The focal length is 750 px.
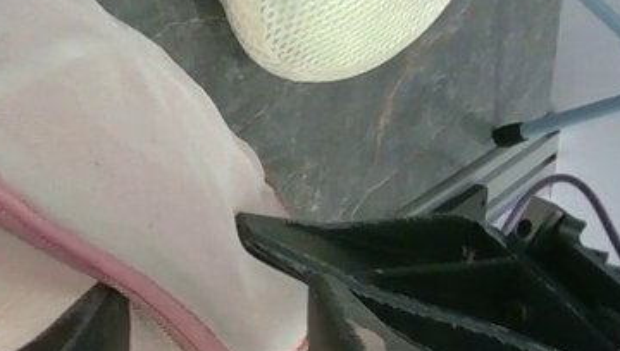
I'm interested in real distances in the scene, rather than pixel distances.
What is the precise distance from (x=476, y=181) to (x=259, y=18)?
38.9 cm

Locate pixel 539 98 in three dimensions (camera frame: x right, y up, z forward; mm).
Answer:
(218, 73, 747)

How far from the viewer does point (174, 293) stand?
6.19 inches

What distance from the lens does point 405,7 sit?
1.163ft

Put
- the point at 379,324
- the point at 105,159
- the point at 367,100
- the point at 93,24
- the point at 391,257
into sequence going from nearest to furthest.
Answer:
the point at 379,324 → the point at 105,159 → the point at 93,24 → the point at 391,257 → the point at 367,100

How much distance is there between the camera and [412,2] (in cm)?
35.7

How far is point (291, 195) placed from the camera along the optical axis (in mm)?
417

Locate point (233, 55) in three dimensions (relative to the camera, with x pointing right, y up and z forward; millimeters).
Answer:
(-37, 56, 349)

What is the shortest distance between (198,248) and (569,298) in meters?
0.102

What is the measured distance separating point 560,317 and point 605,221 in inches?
25.96

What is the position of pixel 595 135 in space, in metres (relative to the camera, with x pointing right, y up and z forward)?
(0.290, 0.041, 0.804)

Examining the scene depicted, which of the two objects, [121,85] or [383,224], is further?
[383,224]

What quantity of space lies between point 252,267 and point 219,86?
0.166 metres

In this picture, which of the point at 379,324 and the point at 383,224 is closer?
the point at 379,324

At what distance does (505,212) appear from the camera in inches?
28.82

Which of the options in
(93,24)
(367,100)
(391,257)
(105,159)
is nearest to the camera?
(105,159)

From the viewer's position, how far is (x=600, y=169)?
81.4 centimetres

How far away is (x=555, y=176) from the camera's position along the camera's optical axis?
0.840 metres

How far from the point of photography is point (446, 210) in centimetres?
59.7

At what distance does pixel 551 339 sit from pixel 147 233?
110 millimetres

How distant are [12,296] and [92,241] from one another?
0.080 feet

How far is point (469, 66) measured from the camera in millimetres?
584
